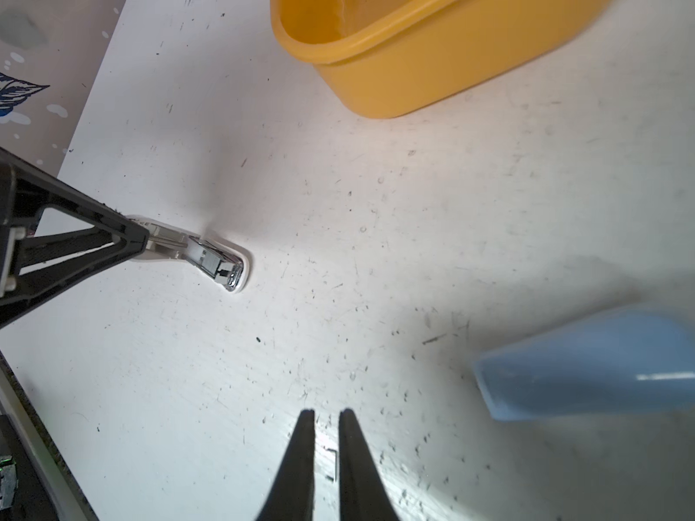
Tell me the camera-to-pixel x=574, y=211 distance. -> 12.9 centimetres.
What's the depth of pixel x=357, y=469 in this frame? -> 6.9 centimetres.
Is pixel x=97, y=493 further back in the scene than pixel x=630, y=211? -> Yes.
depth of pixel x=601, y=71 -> 13.6 centimetres.
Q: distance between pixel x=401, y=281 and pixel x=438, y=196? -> 4.6 centimetres.
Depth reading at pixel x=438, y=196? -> 15.5 centimetres.
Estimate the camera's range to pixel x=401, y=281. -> 15.4 centimetres.
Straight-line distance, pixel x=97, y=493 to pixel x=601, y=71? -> 41.3 centimetres.
